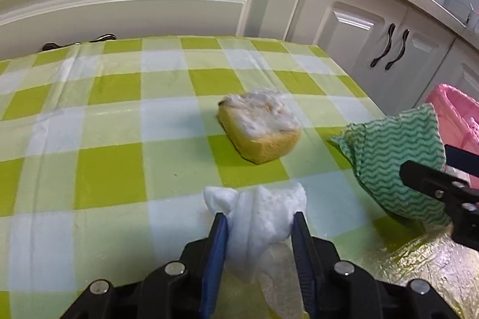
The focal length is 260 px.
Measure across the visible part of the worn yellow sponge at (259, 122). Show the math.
True size: about 6.5 cm
Opposite edges: (241, 95), (281, 156)
Apparent size = sqrt((281 - 241)^2 + (156 - 95)^2) = 73 px
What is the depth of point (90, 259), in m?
0.126
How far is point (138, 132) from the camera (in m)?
0.203
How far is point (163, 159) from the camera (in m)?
0.193
